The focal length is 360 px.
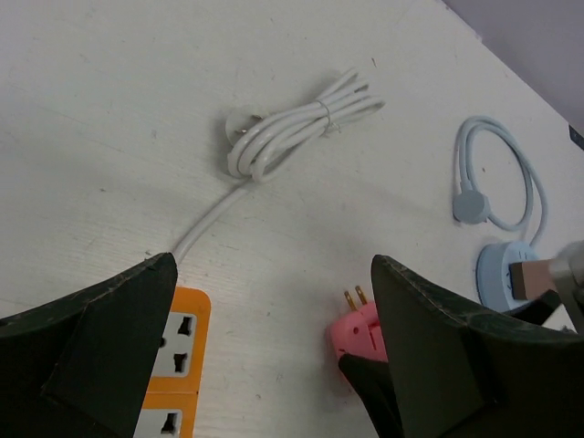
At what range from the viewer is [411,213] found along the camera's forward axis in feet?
1.21

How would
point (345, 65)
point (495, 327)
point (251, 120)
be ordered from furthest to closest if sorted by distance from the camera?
point (345, 65)
point (251, 120)
point (495, 327)

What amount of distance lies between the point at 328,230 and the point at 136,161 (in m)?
0.16

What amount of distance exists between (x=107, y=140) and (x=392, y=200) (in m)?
0.26

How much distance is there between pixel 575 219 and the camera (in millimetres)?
582

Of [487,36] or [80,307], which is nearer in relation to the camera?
[80,307]

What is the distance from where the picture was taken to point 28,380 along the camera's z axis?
6.7 cm

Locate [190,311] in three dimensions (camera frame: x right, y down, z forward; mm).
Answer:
(-54, 51, 203)

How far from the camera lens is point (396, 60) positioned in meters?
0.41

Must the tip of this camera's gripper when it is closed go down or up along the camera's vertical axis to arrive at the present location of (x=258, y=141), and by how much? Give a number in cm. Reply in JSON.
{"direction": "up", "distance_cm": 7.0}

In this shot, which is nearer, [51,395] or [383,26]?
[51,395]

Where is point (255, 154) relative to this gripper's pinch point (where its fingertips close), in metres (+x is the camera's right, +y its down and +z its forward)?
(-0.014, -0.062, 0.090)

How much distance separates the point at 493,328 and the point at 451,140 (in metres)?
0.42

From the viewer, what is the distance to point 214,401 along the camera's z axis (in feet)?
0.75

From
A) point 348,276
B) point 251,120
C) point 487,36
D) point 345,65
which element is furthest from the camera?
point 487,36

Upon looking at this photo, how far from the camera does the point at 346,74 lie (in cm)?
31.4

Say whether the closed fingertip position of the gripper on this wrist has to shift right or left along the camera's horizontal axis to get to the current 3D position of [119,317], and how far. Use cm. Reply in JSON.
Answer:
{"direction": "left", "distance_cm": 4.2}

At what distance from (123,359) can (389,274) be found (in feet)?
0.29

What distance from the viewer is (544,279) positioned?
358mm

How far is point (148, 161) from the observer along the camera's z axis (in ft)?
0.78

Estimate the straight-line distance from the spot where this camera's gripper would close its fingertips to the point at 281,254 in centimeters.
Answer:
12.8

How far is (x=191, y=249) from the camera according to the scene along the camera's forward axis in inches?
9.51

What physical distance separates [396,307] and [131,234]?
172mm

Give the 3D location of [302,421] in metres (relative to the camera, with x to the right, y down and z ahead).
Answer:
(0.013, 0.144, 0.258)

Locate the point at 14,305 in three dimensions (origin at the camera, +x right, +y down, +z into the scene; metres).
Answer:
(-0.143, 0.044, 0.187)

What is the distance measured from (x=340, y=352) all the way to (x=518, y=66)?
60.1 cm

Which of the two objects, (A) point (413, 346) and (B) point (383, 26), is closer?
(A) point (413, 346)
